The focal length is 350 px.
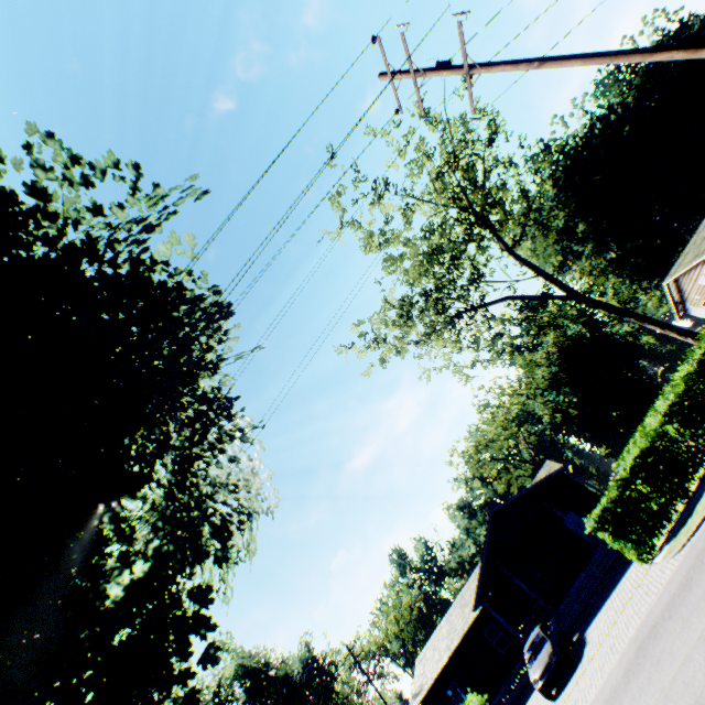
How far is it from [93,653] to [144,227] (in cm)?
1135

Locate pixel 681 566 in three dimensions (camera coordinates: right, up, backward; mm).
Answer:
(9467, -6168, -10148)

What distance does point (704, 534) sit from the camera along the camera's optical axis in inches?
392

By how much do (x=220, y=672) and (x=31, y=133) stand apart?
82.6m

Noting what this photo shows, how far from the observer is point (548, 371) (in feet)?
173

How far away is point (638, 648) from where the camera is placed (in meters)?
9.43

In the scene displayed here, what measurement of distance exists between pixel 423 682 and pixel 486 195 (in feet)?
116

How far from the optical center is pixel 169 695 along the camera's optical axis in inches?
456

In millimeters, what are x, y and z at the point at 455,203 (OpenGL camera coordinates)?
(6697, 9706, -22922)

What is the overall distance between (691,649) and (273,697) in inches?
3343

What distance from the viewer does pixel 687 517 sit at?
39.8 ft

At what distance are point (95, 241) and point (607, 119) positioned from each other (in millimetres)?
67933

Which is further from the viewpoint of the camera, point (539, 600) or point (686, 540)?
point (539, 600)

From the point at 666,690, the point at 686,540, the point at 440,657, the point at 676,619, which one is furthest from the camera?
the point at 440,657

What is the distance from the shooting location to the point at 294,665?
6788 centimetres

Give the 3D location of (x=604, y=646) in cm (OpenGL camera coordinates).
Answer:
(889, -1036, -1245)

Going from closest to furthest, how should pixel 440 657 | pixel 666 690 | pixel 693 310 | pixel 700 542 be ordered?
pixel 666 690, pixel 700 542, pixel 440 657, pixel 693 310

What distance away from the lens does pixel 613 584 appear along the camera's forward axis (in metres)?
17.7

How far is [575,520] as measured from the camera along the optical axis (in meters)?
25.7

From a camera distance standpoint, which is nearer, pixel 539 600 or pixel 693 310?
pixel 539 600

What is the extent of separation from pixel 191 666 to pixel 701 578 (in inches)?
531

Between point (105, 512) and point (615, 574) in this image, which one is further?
point (615, 574)

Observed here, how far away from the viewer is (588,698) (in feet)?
34.9
